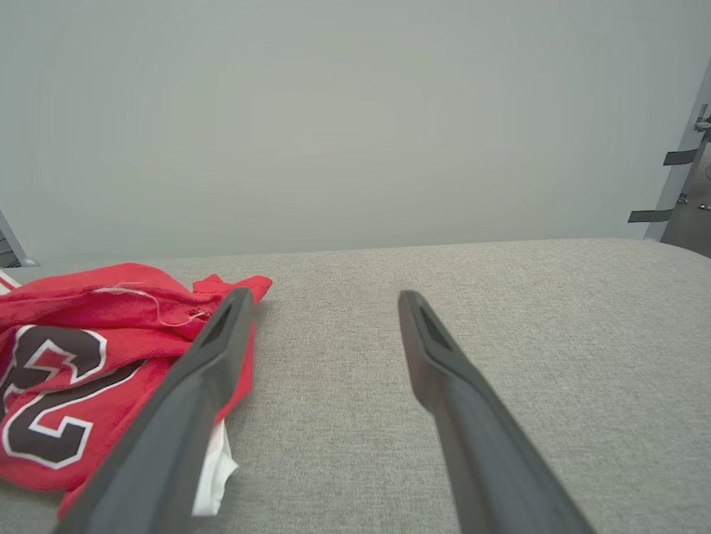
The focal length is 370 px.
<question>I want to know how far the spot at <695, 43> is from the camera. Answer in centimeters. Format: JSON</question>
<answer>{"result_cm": 48.9}</answer>
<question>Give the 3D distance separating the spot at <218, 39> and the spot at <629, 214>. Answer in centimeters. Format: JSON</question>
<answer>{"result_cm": 68.6}</answer>
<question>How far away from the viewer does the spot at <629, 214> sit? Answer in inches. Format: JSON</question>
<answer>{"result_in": 24.7}</answer>
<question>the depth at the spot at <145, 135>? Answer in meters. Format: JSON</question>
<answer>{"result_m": 0.548}</answer>
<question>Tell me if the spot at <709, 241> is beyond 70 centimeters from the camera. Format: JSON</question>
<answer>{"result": true}</answer>
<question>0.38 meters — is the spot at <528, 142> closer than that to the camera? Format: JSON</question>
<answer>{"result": false}</answer>
